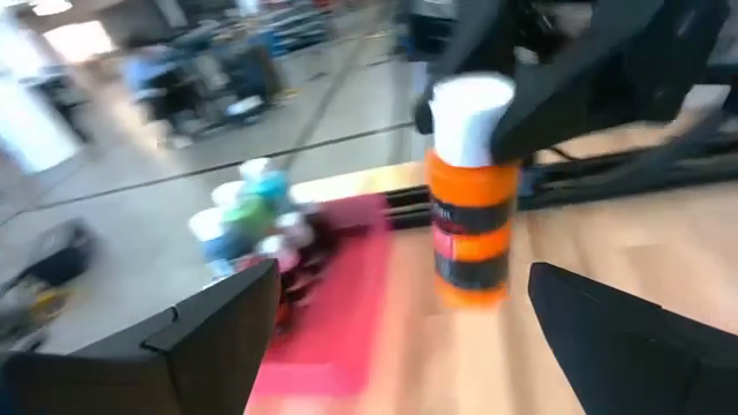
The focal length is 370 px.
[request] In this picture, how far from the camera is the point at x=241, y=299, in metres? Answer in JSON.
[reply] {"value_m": 0.08}
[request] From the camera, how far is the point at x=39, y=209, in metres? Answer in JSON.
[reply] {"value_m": 3.85}
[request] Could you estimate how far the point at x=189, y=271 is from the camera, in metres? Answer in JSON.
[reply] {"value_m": 2.16}
